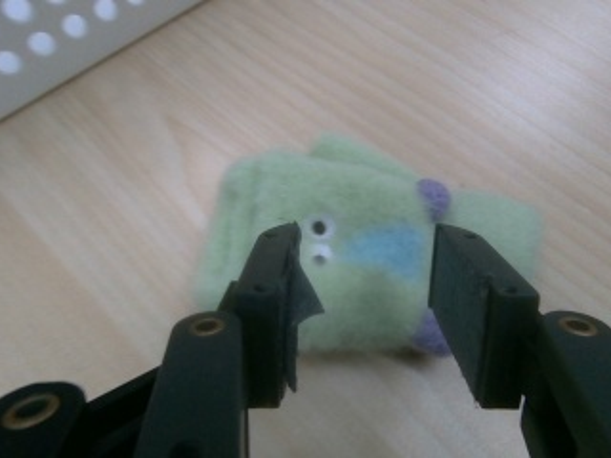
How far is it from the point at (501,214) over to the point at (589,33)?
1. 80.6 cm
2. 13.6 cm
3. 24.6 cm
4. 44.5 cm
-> 2.
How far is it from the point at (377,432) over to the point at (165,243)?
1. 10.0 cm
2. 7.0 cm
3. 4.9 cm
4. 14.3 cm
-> 1.
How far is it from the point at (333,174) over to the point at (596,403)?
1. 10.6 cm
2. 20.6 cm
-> 1.
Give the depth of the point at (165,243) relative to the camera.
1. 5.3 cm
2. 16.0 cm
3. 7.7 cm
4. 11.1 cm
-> 2.
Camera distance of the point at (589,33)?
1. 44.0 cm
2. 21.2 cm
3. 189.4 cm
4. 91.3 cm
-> 2.
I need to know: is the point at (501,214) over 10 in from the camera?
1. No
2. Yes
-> 1.
